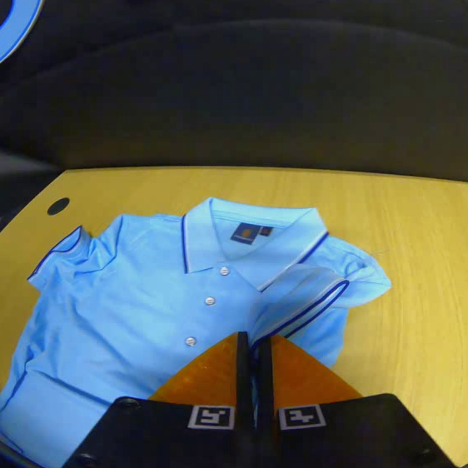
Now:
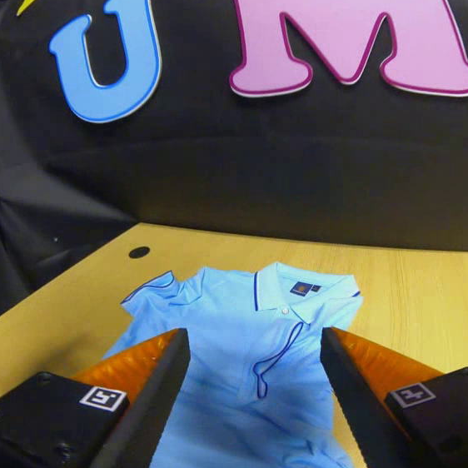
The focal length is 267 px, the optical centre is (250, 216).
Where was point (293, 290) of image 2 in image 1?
[235, 236]
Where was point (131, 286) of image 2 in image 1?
[41, 253]
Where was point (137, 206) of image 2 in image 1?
[56, 151]
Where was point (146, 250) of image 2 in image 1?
[66, 202]
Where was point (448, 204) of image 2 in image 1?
[442, 117]
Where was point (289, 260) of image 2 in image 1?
[230, 193]
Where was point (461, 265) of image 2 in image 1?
[458, 198]
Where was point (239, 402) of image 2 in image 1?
hidden
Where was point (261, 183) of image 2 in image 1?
[179, 95]
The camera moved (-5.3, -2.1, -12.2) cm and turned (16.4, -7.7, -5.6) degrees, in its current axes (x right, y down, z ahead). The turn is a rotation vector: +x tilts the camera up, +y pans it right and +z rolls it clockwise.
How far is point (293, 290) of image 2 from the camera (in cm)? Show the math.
Match in image 1: (235, 236)
Lens distortion: too large to triangulate
Depth by eye ~ 41.6 cm
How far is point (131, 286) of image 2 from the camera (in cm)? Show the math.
Match in image 1: (41, 253)
Lens distortion: too large to triangulate
Depth by eye ~ 45.9 cm
